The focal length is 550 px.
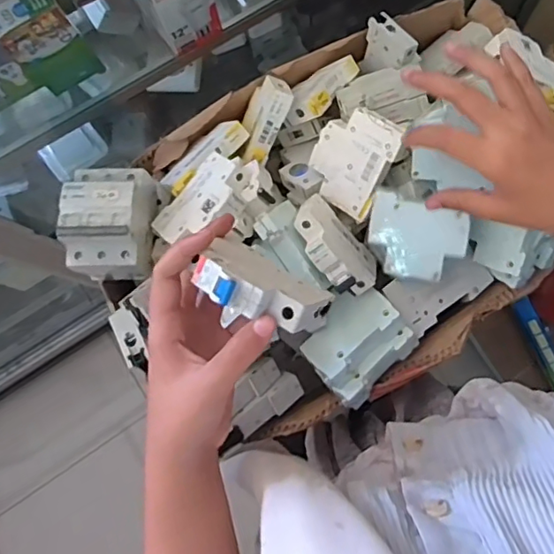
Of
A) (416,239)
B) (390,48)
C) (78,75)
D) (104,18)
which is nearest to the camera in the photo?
(416,239)

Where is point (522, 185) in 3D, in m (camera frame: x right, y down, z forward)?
(0.152, -0.057, 0.321)

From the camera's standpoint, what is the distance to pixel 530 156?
31.0cm

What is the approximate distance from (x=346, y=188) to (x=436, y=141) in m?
0.12

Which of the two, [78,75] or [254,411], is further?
[78,75]

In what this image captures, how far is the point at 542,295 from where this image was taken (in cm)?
117.2

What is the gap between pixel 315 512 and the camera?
30.3cm

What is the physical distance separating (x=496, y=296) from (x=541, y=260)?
48 mm

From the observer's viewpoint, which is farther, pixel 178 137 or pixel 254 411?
pixel 178 137

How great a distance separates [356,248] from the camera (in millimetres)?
457

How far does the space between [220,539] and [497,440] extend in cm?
18.4

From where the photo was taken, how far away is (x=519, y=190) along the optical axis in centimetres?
32.5

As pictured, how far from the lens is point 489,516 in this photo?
0.916 feet

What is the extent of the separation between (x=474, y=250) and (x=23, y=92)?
19.51 inches

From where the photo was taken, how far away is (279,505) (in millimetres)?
327

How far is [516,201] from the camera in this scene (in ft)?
1.09

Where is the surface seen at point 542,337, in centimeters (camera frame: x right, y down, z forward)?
(57.2, 12.3, 115.2)

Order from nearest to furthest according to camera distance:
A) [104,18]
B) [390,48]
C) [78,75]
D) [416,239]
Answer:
[416,239] < [390,48] < [78,75] < [104,18]

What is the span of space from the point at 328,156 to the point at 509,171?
0.17m

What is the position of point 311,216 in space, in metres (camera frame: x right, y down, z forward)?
(0.029, -0.049, 0.422)

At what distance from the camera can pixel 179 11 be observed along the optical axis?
53.9 centimetres

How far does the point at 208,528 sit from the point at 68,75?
0.48m
